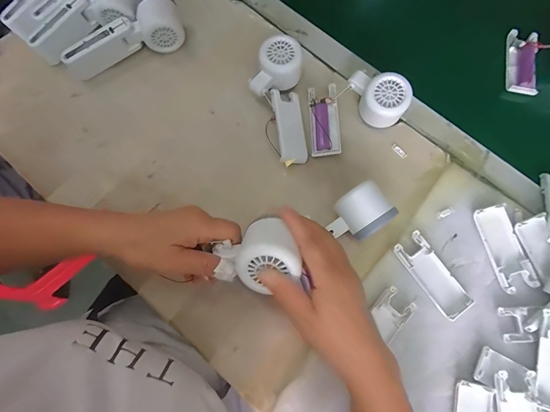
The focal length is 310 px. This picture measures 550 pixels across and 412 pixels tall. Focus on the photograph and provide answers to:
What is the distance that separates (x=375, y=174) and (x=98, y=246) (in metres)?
0.335

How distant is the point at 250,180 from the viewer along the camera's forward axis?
41.1 cm

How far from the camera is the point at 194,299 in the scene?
0.373m

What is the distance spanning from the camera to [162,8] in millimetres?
415

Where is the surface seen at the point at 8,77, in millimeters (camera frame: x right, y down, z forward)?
(-388, -187, 444)

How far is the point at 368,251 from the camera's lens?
14.94 inches

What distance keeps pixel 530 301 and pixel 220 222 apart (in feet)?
1.220

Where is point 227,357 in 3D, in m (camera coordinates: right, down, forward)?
(-0.055, 0.177, 0.358)

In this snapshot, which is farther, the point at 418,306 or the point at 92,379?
the point at 418,306

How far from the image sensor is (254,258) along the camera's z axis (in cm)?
26.1

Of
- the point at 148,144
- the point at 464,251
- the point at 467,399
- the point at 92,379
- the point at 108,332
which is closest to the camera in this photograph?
the point at 92,379

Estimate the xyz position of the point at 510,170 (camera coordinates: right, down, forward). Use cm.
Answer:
(31.7, -4.8, 41.1)

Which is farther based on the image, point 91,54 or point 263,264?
point 91,54

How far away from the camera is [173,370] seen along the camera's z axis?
0.251 m

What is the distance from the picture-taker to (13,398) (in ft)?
0.618

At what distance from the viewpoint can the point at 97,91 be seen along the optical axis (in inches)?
17.44

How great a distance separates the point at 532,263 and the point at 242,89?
42.6 centimetres

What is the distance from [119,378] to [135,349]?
30 millimetres

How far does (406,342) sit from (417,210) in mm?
162

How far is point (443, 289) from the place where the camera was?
36.5 cm

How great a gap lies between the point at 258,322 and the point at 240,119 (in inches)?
10.45

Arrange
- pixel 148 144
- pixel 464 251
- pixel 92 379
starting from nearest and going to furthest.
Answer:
pixel 92 379 < pixel 464 251 < pixel 148 144

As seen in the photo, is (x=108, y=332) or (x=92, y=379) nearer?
(x=92, y=379)
